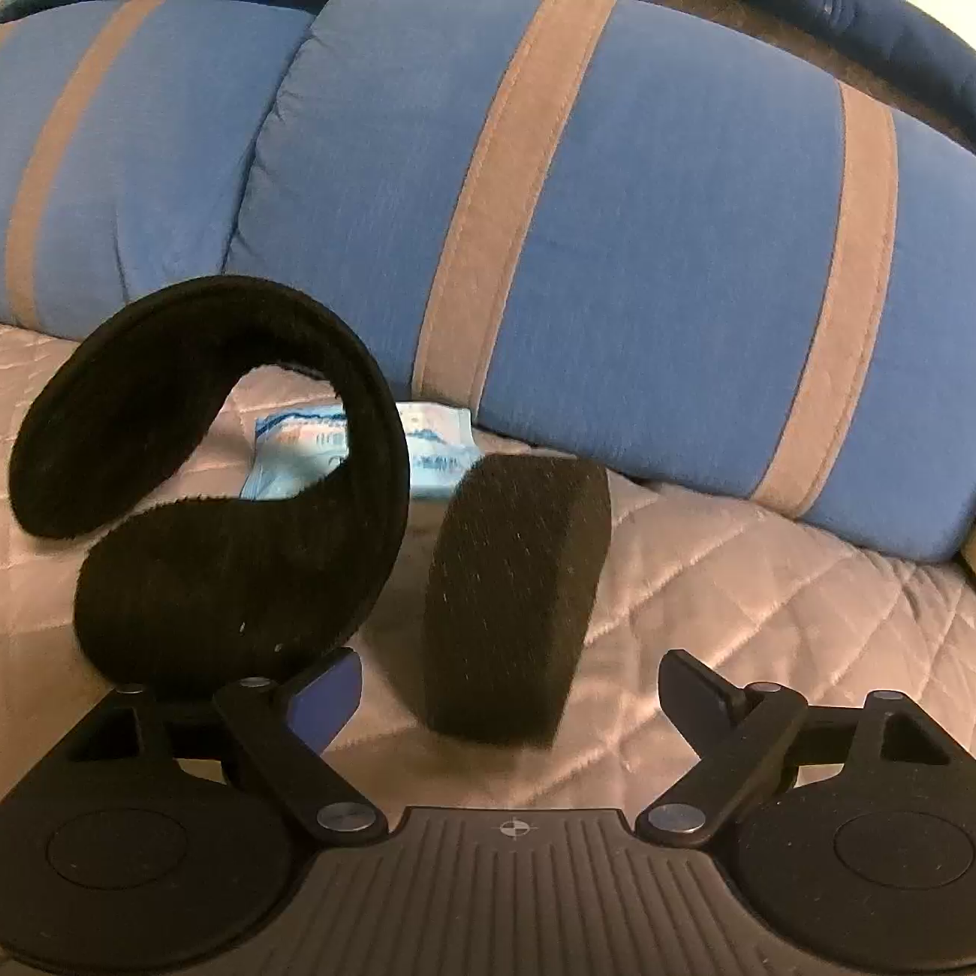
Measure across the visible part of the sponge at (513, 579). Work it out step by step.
Real size ≈ 10.1 cm
Opposite edges: (470, 741), (546, 456)
Size in the image = √((546 - 470)² + (741 - 456)²) = 295 px
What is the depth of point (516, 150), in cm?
27.1
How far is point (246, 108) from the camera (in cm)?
29.4
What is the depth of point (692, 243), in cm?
27.8
